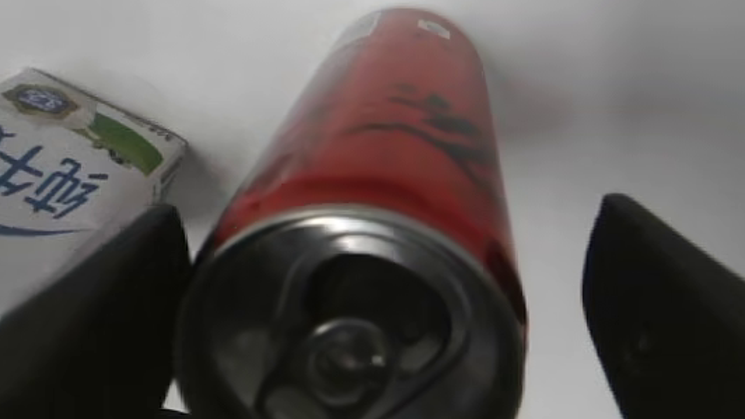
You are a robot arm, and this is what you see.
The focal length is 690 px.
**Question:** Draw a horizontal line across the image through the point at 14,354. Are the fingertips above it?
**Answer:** yes

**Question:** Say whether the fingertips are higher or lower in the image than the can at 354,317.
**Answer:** higher

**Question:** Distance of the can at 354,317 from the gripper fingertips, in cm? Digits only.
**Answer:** 2.3

